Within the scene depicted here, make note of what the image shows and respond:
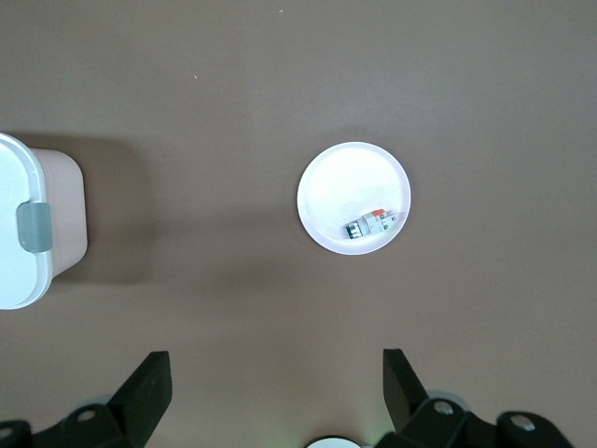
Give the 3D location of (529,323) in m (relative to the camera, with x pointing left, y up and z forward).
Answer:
(-0.407, -0.174, 0.637)

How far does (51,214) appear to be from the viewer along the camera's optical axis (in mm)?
480

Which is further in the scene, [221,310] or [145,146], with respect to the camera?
[221,310]

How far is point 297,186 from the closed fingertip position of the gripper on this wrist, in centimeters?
45.5

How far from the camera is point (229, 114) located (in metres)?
0.581

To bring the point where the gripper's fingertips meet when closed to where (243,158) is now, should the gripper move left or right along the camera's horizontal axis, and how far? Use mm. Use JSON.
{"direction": "left", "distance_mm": 83}

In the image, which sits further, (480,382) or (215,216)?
(480,382)

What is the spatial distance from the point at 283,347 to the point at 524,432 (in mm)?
597

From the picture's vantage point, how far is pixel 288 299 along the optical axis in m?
0.639

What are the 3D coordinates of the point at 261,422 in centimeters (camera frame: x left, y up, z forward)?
(7.5, -37.8, 68.8)

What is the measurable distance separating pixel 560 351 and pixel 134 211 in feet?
2.605

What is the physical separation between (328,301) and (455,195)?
280 mm

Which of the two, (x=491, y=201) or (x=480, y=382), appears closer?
(x=491, y=201)

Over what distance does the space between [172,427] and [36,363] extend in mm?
282

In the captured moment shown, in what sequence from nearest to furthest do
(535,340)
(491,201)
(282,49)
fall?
(282,49), (491,201), (535,340)

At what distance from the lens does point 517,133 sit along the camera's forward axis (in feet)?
1.890

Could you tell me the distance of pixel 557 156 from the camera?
58.1cm

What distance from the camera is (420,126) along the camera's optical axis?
578mm

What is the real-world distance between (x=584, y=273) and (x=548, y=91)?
0.315 meters

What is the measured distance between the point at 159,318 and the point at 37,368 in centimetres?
26.2

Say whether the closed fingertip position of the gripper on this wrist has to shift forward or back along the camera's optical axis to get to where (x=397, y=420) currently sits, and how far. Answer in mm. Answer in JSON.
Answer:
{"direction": "back", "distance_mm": 36}

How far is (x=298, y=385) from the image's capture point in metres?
0.671

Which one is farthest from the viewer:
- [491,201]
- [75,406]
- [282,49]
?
[75,406]

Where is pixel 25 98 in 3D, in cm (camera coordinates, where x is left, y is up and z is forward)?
(44.8, 20.7, 58.3)

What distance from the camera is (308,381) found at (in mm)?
669

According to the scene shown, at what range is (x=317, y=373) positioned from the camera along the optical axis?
2.184ft

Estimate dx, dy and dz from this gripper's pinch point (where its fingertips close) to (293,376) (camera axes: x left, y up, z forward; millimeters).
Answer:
(3, -220, 504)
